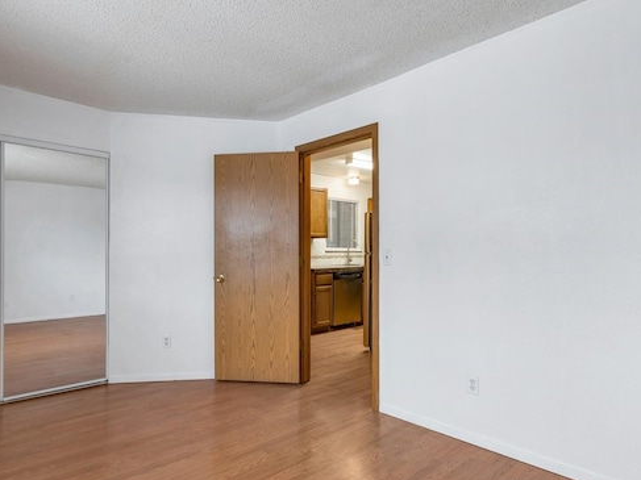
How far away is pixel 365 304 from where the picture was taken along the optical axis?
4.99 metres

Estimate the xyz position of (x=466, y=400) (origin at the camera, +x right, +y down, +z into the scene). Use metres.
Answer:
(0.91, 1.01, 2.62)

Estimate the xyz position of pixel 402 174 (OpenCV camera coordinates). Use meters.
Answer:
(0.58, -0.47, 3.00)

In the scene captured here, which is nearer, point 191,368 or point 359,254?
point 191,368

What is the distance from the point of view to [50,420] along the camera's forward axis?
270 centimetres

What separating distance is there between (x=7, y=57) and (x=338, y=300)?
4.79 meters

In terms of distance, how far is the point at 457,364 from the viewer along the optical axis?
8.75ft

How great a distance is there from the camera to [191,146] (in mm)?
3871

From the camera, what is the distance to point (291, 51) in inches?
105

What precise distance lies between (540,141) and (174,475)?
8.80 ft

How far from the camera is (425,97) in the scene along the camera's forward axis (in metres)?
2.89

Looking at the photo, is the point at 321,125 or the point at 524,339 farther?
the point at 321,125

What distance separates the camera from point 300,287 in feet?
12.2

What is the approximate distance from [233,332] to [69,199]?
1.87 meters

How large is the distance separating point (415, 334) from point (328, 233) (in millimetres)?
3993

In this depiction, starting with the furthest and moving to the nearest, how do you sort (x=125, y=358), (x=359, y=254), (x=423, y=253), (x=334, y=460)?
(x=359, y=254) > (x=125, y=358) > (x=423, y=253) > (x=334, y=460)

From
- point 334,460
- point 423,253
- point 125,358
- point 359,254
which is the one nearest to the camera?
point 334,460

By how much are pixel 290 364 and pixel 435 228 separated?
181cm

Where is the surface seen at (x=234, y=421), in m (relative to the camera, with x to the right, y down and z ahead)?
(-0.60, 1.27, 2.77)

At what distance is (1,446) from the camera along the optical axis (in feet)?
7.52

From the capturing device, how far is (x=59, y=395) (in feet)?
10.5

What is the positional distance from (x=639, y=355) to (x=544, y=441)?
68 cm
